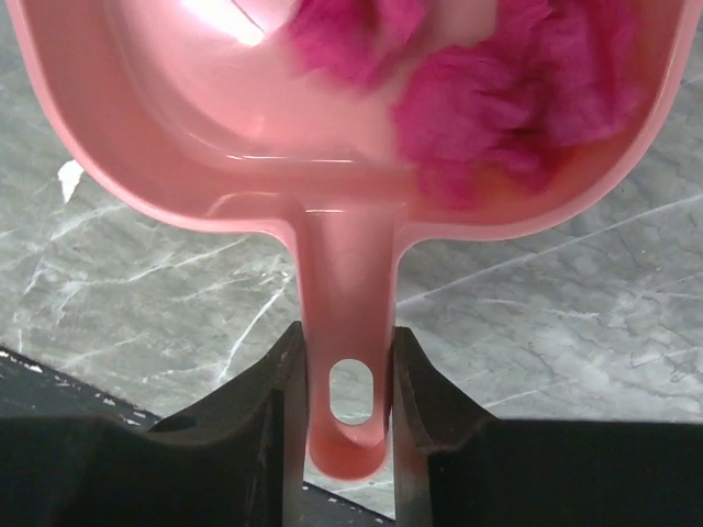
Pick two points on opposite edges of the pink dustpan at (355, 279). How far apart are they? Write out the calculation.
True size ≈ 10.9 cm
Endpoints: (355, 93), (355, 478)
Apparent size = 478 - 93 = 385 px
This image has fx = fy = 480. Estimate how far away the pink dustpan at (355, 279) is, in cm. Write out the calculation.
Distance = focal length * true size / apparent size = 480 * 10.9 / 385 = 13.6 cm
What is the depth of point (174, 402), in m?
0.237
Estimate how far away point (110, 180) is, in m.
0.110
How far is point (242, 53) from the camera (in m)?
0.129
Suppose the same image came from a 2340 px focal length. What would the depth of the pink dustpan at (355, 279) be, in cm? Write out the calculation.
Distance = focal length * true size / apparent size = 2340 * 10.9 / 385 = 66.2 cm
